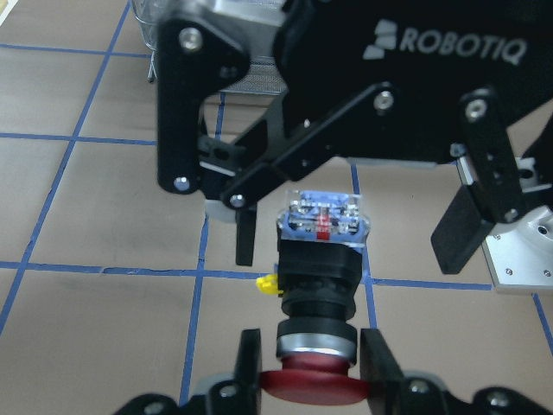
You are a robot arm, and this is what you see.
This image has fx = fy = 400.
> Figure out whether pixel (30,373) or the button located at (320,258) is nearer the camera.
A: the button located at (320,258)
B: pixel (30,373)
A: the button located at (320,258)
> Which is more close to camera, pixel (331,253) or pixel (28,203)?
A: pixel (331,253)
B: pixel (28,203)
A: pixel (331,253)
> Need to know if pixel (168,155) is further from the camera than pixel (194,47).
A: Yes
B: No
A: Yes
